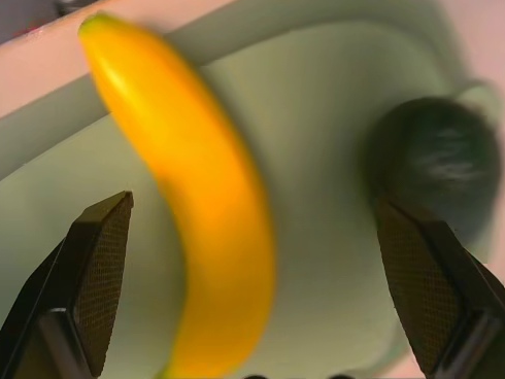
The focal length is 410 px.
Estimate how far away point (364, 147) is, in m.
0.198
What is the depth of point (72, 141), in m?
0.156
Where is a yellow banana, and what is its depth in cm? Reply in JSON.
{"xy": [204, 233], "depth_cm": 16.4}
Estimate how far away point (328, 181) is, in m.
0.196
